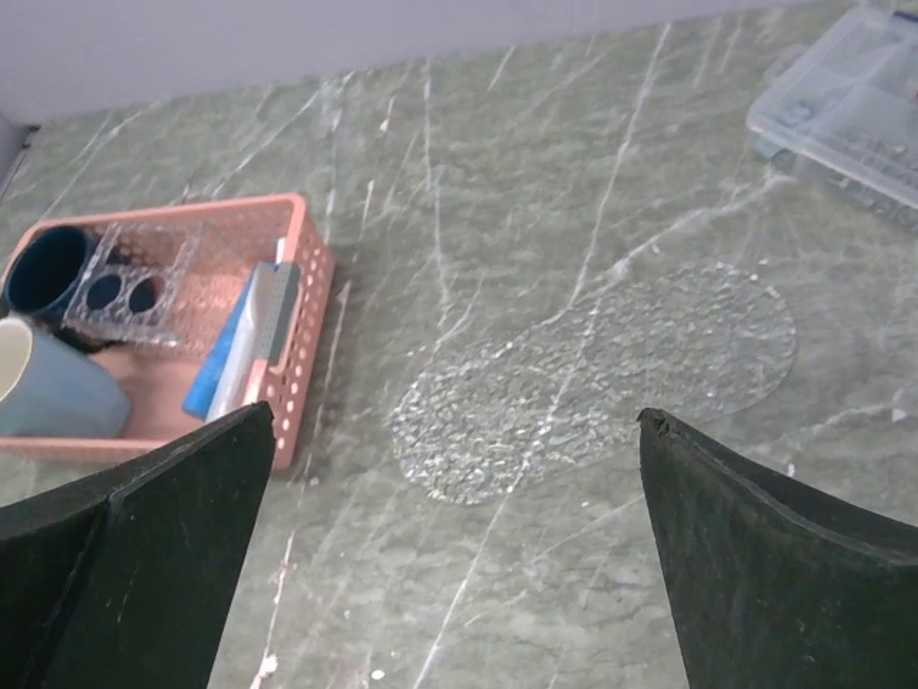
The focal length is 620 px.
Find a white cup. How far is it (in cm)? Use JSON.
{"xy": [22, 386], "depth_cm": 43.8}
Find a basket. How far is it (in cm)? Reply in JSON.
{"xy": [241, 226], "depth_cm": 52.5}
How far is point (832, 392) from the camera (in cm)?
40.0
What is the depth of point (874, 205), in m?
0.441
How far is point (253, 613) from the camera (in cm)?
43.6
